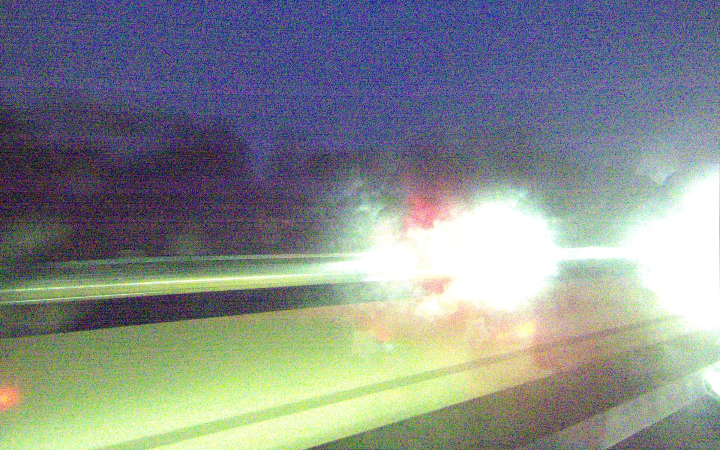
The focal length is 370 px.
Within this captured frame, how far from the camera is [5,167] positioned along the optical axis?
93.8ft

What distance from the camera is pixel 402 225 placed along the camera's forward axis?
4489 cm

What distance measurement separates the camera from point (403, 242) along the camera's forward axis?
4120 cm

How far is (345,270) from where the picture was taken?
2018cm

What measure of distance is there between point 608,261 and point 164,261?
25855 millimetres

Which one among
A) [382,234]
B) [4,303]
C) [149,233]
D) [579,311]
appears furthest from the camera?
[382,234]

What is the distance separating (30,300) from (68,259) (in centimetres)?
1553

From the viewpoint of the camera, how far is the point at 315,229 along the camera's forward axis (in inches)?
1505

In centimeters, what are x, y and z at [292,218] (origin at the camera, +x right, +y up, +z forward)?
(-731, 89, 3833)

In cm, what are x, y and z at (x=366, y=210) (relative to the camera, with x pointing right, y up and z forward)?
(48, 205, 4725)

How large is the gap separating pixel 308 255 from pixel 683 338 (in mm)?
29245

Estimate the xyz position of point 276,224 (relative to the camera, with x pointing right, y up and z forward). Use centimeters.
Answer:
(-849, 33, 3661)

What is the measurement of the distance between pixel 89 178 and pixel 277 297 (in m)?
36.4

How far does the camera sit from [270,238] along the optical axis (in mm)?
34135

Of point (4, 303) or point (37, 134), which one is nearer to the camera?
point (4, 303)

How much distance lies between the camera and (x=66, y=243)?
83.4 feet

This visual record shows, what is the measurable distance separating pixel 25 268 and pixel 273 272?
15948mm

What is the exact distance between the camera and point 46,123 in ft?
102

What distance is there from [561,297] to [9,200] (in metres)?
39.0

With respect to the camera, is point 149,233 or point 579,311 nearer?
point 579,311

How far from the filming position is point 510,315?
3.80 metres

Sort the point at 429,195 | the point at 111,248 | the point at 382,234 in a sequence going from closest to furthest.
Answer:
the point at 111,248 < the point at 382,234 < the point at 429,195

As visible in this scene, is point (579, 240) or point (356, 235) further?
point (579, 240)
